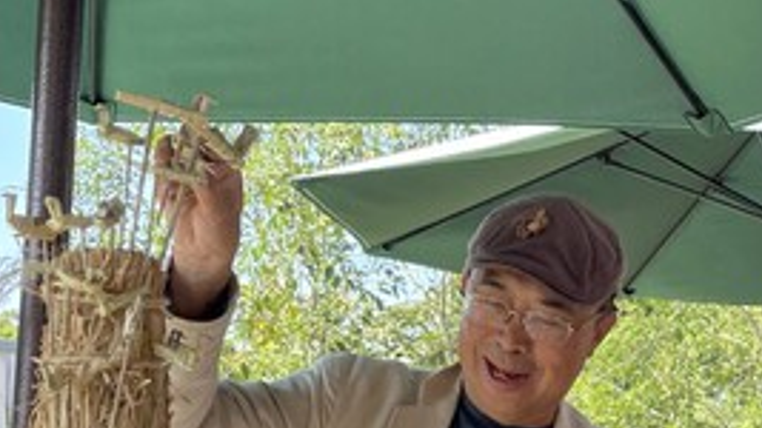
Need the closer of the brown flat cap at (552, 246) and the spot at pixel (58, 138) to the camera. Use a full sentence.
Comparing the brown flat cap at (552, 246) and the spot at pixel (58, 138), the smaller distance from the camera belongs to the spot at pixel (58, 138).
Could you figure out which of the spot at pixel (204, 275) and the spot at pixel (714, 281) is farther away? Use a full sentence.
Between the spot at pixel (714, 281) and the spot at pixel (204, 275), the one that lies farther from the camera is the spot at pixel (714, 281).
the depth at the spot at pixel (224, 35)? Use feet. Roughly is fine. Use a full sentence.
The camera is separated from the spot at pixel (224, 35) by 10 feet.
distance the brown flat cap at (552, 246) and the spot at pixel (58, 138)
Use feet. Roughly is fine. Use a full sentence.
Between the brown flat cap at (552, 246) and the spot at pixel (58, 138), the distance is 2 feet.
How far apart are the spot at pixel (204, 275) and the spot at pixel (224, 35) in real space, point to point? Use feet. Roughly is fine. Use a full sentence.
From the spot at pixel (204, 275) to the spot at pixel (224, 35) it is 3 feet.
